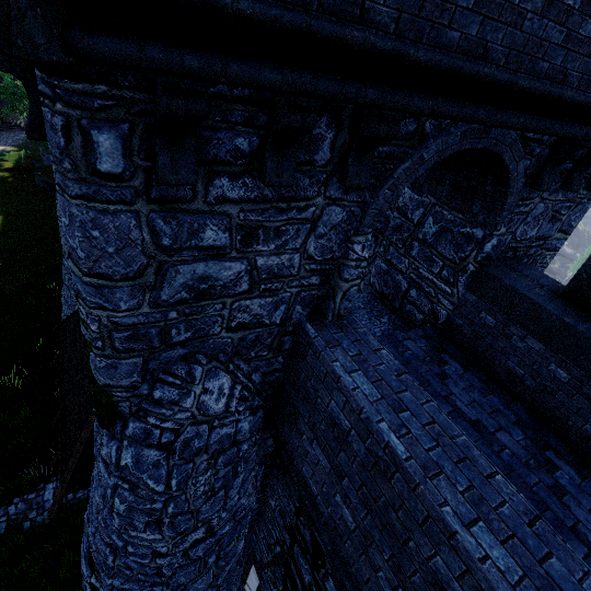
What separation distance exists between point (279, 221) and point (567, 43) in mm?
3580

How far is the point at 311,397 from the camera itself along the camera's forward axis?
5202 millimetres

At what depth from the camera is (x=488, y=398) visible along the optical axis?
6.22 m

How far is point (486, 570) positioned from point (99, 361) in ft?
14.2

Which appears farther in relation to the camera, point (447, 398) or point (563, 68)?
point (447, 398)

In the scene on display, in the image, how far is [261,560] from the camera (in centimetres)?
974

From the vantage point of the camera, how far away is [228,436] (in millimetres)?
5204

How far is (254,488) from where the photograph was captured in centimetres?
699

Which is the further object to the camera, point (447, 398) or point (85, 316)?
point (447, 398)

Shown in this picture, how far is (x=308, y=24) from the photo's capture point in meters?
2.39

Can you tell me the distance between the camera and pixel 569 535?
4568 mm

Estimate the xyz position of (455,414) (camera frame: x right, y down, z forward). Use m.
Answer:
(2.56, 1.90, 5.77)

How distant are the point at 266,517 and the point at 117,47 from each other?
986cm

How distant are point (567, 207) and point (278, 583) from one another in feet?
35.2

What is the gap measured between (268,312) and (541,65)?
4.15m

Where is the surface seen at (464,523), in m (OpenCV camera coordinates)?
(1.54, 2.08, 3.32)

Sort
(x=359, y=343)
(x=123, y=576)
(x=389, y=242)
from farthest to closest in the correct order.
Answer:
(x=389, y=242), (x=123, y=576), (x=359, y=343)

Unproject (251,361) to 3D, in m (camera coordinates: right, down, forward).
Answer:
(-0.68, 0.99, 5.27)

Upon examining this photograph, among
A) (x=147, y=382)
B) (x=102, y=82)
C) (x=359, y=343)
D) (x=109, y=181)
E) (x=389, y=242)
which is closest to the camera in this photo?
(x=102, y=82)

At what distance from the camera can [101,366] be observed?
411cm

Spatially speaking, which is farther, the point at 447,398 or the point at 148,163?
the point at 447,398

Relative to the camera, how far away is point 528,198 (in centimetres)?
623

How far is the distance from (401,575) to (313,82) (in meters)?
5.06
